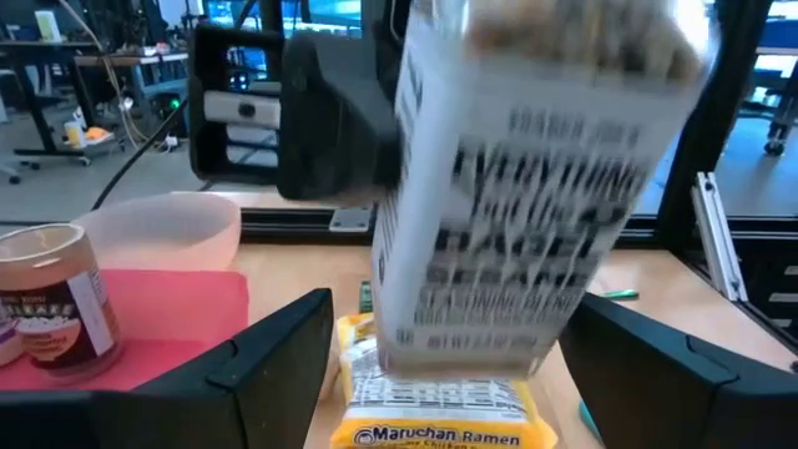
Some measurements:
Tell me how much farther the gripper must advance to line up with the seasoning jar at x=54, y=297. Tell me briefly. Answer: 5.9 inches along the approach axis.
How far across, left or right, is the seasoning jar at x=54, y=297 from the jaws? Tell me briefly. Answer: 10.0 inches left, more or less.
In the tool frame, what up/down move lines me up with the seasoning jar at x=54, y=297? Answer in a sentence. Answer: You'd move 3.4 inches down.
